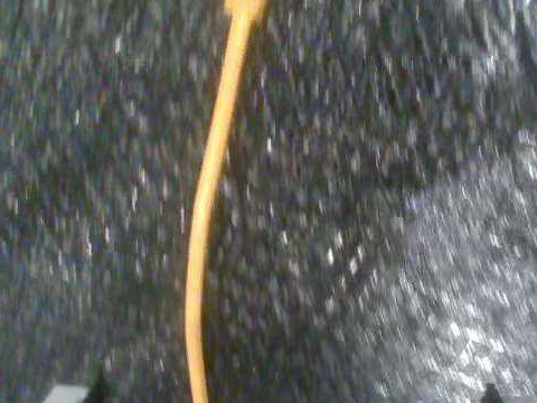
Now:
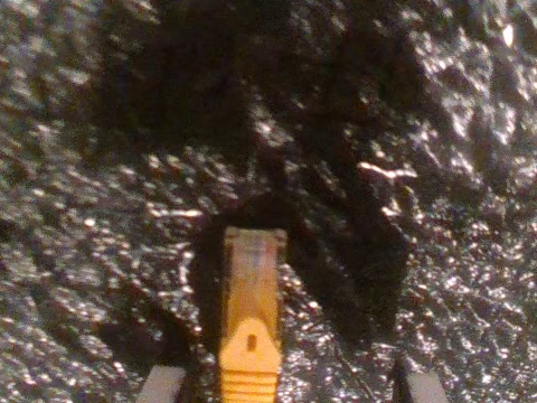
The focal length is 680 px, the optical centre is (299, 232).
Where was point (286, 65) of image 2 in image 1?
out of view
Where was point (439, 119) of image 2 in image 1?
out of view
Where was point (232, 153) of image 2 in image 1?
out of view
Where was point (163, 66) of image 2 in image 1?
out of view
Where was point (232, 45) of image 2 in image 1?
out of view
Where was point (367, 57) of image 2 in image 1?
out of view
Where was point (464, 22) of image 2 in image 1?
out of view
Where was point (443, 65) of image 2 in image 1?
out of view
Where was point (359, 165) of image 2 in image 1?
out of view
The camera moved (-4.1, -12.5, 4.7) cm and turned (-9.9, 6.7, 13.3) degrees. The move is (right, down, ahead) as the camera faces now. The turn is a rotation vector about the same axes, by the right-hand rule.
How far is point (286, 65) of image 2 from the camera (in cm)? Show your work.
Match in image 1: out of view, so can't triangulate
Estimated depth ≈ 11.8 cm
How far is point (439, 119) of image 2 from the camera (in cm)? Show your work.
Match in image 1: out of view, so can't triangulate
Estimated depth ≈ 12.6 cm
